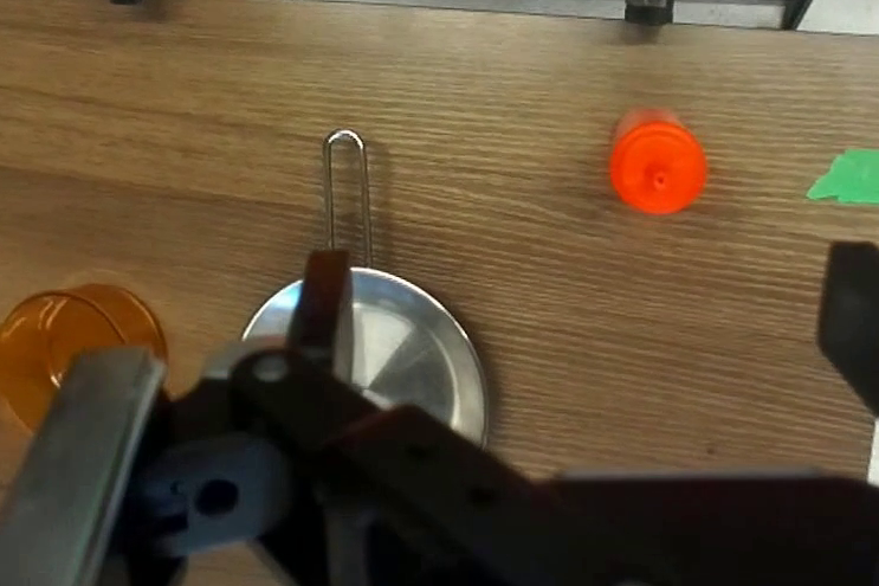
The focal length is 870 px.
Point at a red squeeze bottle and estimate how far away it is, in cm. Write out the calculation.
Pixel: (658, 165)
Edge pixels: (611, 159), (707, 164)
Apparent size = √((707 - 611)² + (164 - 159)²) = 96 px
Real size ≈ 3.5 cm
Depth = focal length · real size / apparent size = 870 · 3.5 / 96 = 31.7 cm
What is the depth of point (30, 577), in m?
0.081
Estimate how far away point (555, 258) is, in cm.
42.6
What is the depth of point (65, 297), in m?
0.473
